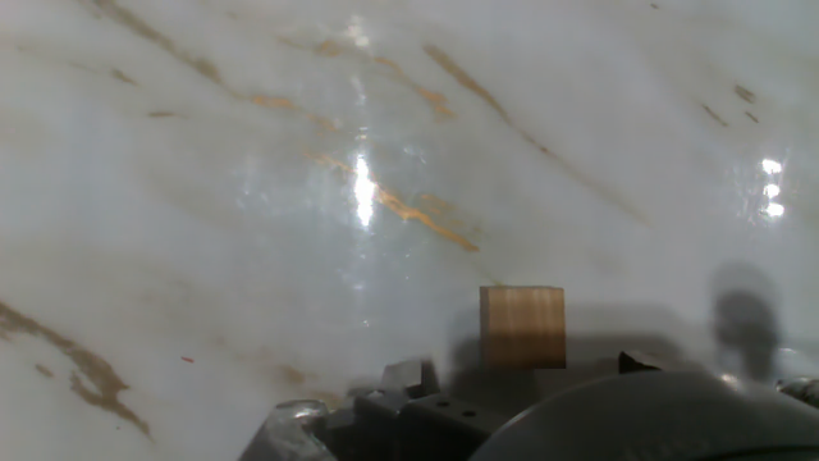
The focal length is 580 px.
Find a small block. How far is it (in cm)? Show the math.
Position in the image: (524, 325)
Edges: (522, 287), (522, 369)
Apparent size = 369 − 287 = 82 px
Physical size ≈ 3.1 cm
Distance from the camera = focal length × physical size ÷ apparent size = 580 × 3.1 ÷ 82 = 21.9 cm
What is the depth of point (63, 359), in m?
0.246
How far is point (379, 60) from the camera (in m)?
0.258
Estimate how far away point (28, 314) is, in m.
0.247
